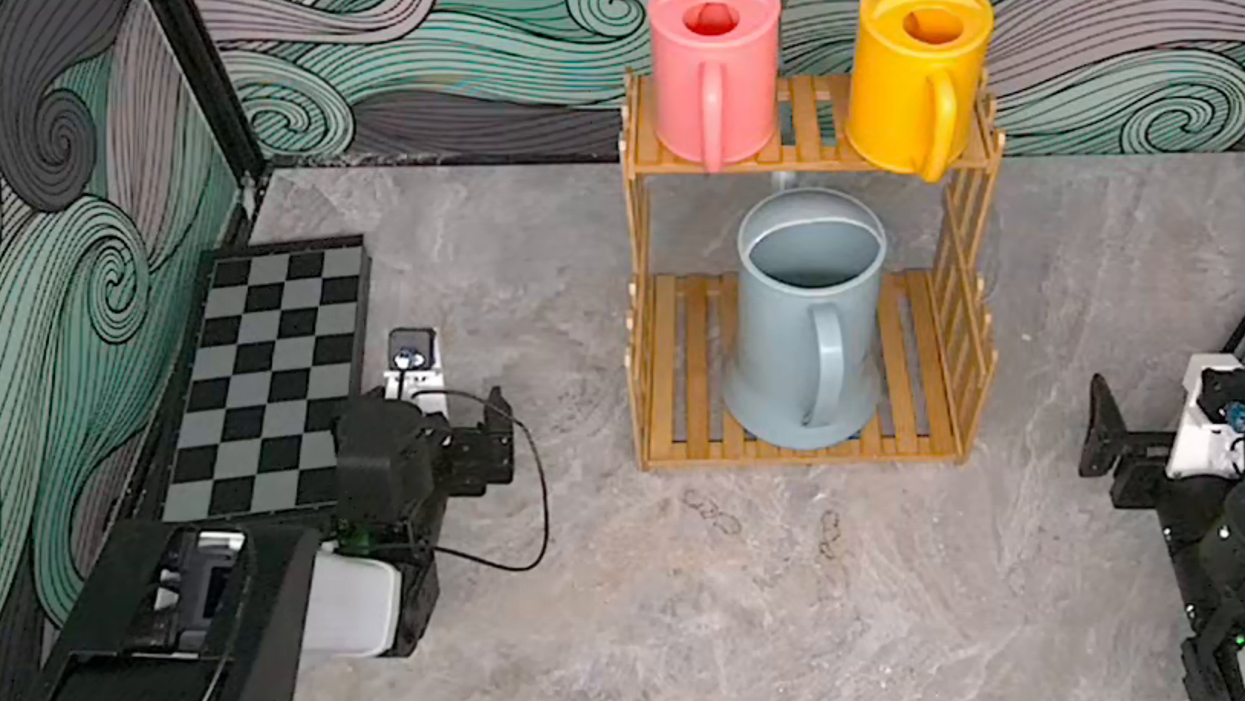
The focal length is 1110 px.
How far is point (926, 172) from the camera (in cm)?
79.6
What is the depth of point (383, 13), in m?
1.14
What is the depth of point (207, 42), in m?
1.14
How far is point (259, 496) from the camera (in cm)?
93.7
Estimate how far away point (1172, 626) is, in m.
0.90
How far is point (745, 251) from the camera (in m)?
0.86
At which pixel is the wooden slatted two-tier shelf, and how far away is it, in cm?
(939, 342), 105.5 cm
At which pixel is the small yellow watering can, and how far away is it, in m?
(918, 39), 0.759 m
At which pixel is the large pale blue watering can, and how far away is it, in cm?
(811, 274), 84.6 cm
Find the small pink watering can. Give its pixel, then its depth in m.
(715, 31), 0.766 m
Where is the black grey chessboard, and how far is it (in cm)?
(282, 320), 105.4 cm
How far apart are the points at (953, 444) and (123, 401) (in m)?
0.76
